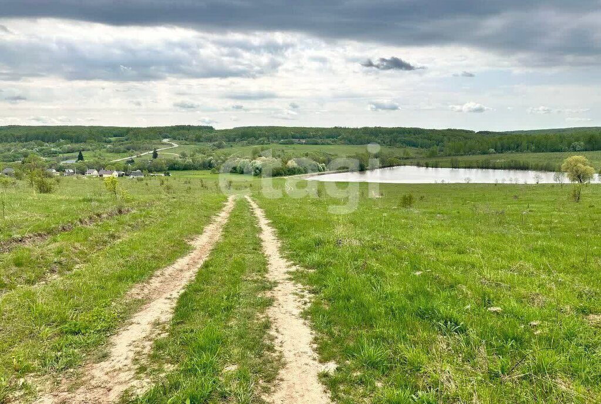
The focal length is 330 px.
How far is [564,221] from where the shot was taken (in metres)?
20.7

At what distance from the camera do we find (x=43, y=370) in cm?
571

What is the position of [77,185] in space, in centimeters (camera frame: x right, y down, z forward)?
(-3625, -263, 5406)

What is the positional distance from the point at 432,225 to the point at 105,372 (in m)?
17.4

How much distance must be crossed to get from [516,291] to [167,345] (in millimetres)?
7896

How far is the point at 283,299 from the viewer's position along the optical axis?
872 centimetres

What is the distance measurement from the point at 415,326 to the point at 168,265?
30.1ft

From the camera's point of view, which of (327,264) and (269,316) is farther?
(327,264)

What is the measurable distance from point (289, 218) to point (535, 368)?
56.1 feet

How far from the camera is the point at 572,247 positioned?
12320 millimetres

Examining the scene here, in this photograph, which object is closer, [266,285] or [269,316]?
[269,316]

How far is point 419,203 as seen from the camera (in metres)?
45.8

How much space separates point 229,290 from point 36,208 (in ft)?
60.8

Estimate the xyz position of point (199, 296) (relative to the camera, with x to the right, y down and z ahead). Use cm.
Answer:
(-272, 256, 896)

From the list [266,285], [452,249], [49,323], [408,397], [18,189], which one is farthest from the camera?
[18,189]

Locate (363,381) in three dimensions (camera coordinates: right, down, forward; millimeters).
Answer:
(997, 2859, 5297)

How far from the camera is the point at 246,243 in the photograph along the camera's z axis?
15.5 metres

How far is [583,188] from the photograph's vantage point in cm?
5141

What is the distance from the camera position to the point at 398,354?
228 inches

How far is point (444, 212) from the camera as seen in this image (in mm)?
27578

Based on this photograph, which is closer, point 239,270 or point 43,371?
point 43,371

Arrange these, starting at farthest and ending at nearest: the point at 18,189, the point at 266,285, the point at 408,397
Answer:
the point at 18,189 → the point at 266,285 → the point at 408,397

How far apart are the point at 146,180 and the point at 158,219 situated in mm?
64360
